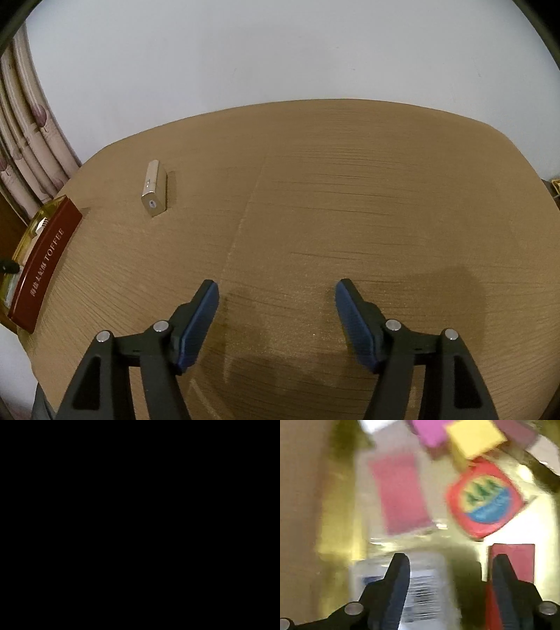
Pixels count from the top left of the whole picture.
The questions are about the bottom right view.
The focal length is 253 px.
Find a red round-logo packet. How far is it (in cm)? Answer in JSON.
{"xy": [485, 497], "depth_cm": 15.9}
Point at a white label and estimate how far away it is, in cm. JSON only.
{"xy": [429, 627], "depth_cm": 12.1}
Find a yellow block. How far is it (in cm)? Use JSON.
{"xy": [478, 436], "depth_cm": 16.2}
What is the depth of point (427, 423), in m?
0.178
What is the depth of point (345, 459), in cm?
17.7
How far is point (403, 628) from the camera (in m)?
0.121
